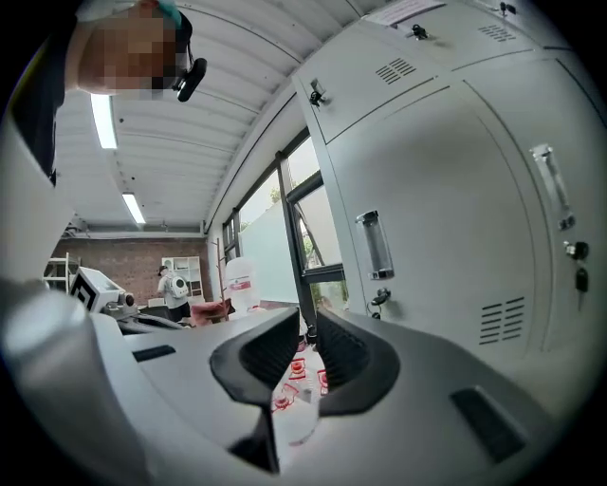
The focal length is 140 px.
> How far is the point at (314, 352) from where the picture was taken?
Estimated at 1.09 m.
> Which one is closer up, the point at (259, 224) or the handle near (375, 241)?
Going with the handle near (375, 241).
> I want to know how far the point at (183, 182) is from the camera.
That's 1.97 m.
